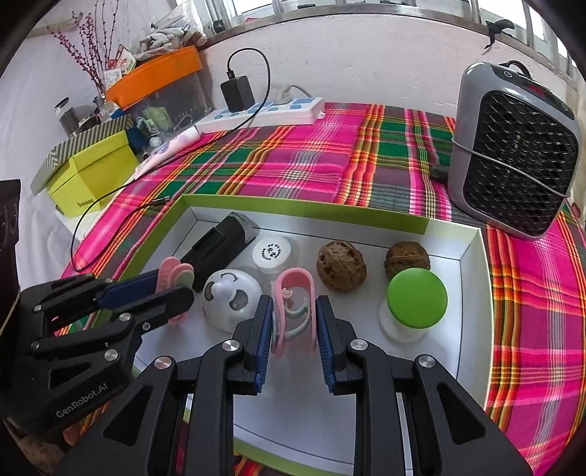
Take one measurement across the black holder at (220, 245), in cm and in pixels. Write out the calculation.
Actual size ≈ 2.9 cm
Opposite edges: (203, 235), (230, 263)
Size in the image = sqrt((230 - 203)^2 + (263 - 235)^2) = 39 px
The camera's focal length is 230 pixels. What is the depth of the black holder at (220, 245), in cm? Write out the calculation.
Depth = focal length * actual size / size in the image = 230 * 2.9 / 39 = 17.1 cm
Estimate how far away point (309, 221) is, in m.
0.158
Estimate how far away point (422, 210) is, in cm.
16.6
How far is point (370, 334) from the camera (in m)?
0.118
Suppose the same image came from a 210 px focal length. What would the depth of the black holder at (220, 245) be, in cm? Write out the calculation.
Depth = focal length * actual size / size in the image = 210 * 2.9 / 39 = 15.6 cm
